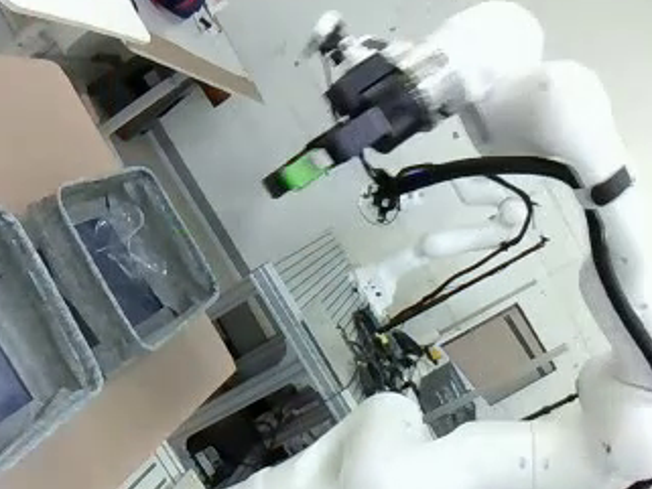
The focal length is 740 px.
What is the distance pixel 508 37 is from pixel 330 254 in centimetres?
192.3

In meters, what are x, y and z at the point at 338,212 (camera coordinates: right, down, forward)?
(0.062, -0.161, 3.624)

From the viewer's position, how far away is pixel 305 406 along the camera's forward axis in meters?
2.504

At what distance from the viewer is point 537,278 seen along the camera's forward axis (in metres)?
3.348

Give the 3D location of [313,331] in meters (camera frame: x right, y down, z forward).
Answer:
(-0.033, 0.246, 2.082)

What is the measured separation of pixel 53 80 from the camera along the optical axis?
1.119 m

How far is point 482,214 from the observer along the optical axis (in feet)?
9.708

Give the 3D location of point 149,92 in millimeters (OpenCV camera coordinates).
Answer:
(-788, -705, 3251)

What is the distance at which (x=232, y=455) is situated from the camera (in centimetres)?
232.0

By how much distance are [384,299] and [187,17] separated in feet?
4.265

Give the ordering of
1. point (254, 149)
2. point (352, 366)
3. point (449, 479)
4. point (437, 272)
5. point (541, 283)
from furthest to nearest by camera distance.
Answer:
point (254, 149) > point (541, 283) > point (437, 272) > point (352, 366) > point (449, 479)

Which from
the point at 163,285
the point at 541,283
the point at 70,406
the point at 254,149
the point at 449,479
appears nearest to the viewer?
the point at 70,406

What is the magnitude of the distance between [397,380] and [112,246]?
1.683 m

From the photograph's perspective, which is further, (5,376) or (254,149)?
(254,149)

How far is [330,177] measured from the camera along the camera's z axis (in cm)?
359.9

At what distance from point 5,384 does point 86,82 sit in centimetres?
304.0

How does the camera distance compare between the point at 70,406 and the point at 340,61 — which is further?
the point at 340,61

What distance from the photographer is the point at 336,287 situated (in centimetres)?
249.1

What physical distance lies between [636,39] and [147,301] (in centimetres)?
288.5

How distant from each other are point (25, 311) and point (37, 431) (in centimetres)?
16.8

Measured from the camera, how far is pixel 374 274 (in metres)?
2.787

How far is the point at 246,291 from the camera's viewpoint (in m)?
2.051

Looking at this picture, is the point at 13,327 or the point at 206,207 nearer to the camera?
the point at 13,327
